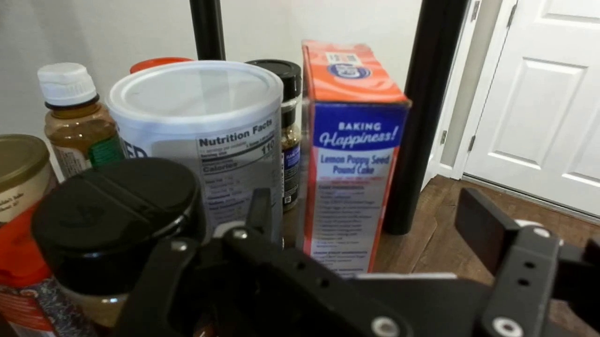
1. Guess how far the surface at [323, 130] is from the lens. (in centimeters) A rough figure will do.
Around 14 cm.
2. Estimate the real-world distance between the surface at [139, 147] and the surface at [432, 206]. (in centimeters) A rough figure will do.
Roughly 221 cm.
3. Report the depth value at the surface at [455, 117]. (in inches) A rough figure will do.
85 in, roughly.
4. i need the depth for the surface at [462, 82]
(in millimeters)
That's 2044 mm.
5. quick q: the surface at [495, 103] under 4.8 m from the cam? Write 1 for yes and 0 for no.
1
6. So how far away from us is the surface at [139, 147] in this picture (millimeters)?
Roughly 179 mm.
